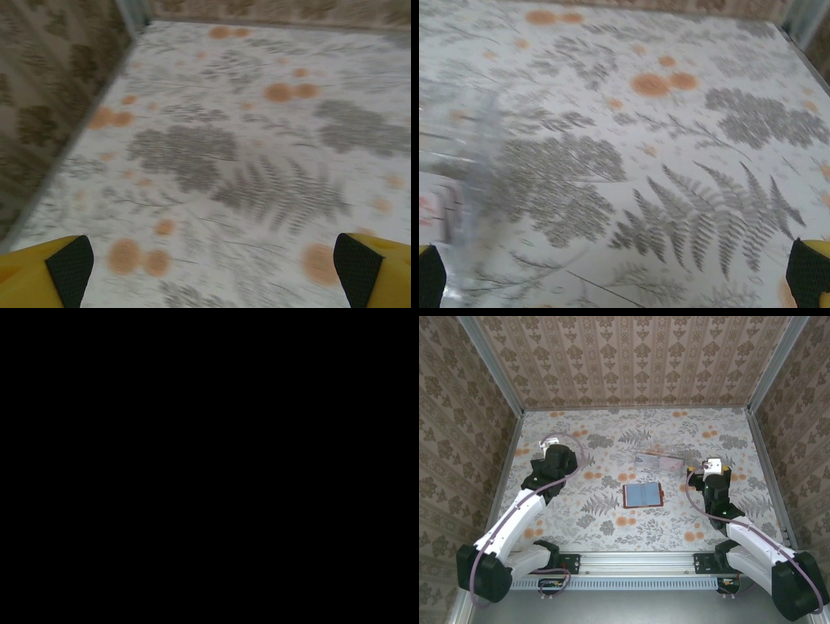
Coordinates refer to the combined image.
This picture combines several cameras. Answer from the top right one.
1. how far left-right is the tray near [457, 144] relative to the hand
Give it in m.
left by 0.130
2. Along the direction of approach, how far does the tray near [457, 144] lie ahead of the tips in m? Leave out the unit.
0.191
